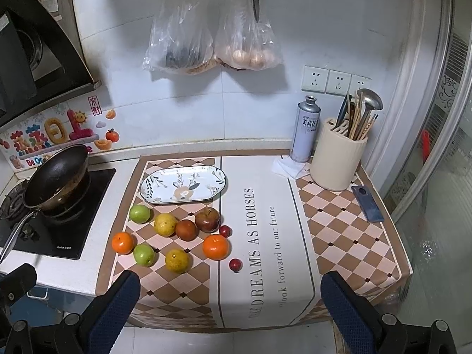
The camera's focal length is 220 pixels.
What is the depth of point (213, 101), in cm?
66.5
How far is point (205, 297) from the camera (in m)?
0.470
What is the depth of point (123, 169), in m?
0.775
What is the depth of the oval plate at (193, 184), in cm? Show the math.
Real span ≈ 28.2 cm
Opposite edges: (139, 188), (226, 181)
Span in pixels = √((226 − 139)² + (188 − 181)²) = 87 px
Distance = focal length × real span / span in pixels = 220 × 28.2 / 87 = 71.3 cm
